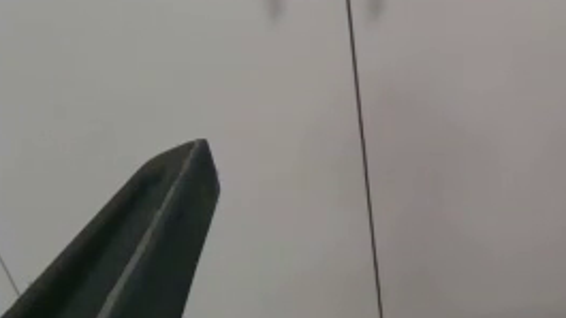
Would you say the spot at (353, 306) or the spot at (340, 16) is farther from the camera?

The spot at (353, 306).

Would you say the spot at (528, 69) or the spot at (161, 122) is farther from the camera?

The spot at (161, 122).

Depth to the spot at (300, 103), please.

65.7 centimeters.

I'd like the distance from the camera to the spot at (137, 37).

64.5 centimeters.

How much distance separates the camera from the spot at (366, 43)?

61.1 centimeters.

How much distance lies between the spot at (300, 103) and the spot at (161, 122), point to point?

13.5 centimeters.

